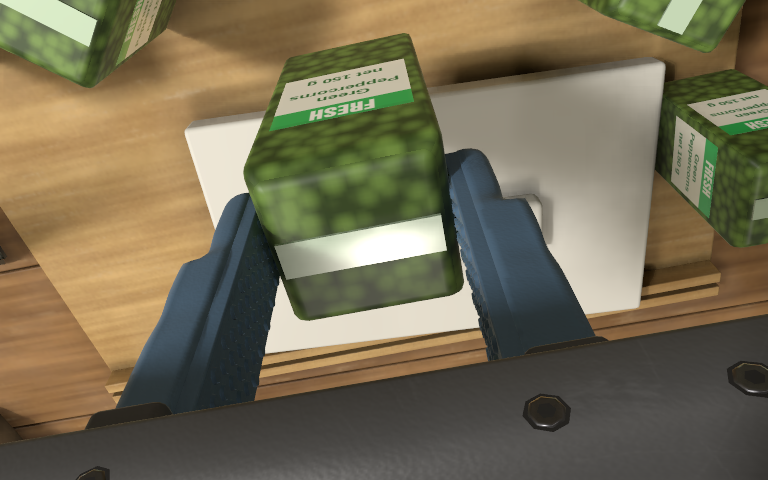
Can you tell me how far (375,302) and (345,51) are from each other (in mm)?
99

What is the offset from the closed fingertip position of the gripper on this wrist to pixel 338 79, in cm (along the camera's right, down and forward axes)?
(-0.8, -3.9, 2.0)

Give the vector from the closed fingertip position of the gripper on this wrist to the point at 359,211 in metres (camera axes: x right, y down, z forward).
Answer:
(0.001, 0.003, -0.021)

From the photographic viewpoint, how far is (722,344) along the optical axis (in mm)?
61

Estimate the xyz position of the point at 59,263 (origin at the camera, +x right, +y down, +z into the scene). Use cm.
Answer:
(-21.2, 1.5, 37.1)

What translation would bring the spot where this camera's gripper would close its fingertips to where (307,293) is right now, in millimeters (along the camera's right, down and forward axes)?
(-13, 23, -9)

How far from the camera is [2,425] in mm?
454

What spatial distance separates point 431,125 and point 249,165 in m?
0.043

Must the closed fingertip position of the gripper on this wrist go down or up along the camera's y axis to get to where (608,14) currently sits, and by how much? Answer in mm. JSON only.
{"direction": "up", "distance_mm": 70}

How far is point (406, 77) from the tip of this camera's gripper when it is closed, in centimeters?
3.9

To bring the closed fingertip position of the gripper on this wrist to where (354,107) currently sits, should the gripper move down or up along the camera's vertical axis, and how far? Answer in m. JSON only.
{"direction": "up", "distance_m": 0.025}

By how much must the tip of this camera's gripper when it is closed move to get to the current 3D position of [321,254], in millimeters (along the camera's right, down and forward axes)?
(-9, 13, -16)

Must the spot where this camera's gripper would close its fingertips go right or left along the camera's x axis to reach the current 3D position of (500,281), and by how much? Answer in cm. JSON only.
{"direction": "right", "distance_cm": 2.6}

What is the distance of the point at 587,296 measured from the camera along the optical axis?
1.176ft

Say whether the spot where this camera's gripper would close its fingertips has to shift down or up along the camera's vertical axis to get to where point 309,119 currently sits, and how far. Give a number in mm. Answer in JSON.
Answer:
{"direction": "up", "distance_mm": 22}

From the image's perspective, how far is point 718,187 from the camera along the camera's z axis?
0.261m

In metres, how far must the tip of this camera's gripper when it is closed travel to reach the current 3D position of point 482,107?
0.167

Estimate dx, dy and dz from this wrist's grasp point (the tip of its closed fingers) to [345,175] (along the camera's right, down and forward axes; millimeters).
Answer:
(-2, -5, -26)

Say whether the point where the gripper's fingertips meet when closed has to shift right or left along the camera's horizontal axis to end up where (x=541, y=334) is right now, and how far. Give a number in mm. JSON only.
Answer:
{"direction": "right", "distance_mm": 30}
